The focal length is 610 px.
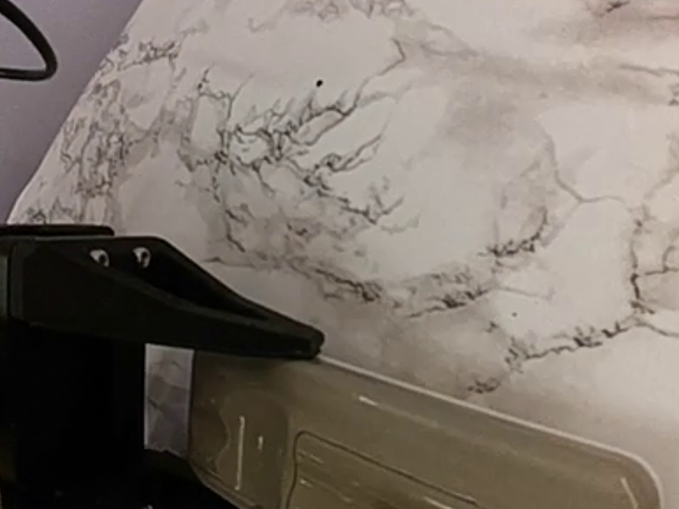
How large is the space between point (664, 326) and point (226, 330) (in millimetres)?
102

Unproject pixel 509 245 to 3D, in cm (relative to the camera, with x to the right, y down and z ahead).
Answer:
(4.5, -0.3, 15.8)

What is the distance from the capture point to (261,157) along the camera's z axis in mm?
257

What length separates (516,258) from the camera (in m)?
0.155

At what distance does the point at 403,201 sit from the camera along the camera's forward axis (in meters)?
0.190

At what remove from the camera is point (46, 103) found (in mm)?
567

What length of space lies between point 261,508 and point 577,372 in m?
0.083

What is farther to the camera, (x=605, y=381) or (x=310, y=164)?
(x=310, y=164)

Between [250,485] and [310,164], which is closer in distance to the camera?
[250,485]

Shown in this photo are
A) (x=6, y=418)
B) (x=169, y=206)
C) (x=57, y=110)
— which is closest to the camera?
(x=6, y=418)

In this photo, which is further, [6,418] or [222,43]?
[222,43]

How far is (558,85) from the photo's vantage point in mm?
168

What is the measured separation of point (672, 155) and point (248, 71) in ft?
0.724

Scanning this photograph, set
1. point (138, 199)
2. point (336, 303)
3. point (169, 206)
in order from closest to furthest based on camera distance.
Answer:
1. point (336, 303)
2. point (169, 206)
3. point (138, 199)

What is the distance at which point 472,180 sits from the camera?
0.176 meters

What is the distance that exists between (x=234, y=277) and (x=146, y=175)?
0.432 feet

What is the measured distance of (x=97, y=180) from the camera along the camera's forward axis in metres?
0.389

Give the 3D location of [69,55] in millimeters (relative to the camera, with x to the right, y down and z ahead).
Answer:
(-275, -206, 559)

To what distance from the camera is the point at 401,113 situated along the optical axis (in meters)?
0.208

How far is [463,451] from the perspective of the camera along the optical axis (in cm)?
10.9

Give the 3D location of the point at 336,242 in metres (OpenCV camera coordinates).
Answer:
(-0.001, -0.004, 0.203)

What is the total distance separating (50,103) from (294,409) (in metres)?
0.556

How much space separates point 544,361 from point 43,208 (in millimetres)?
437
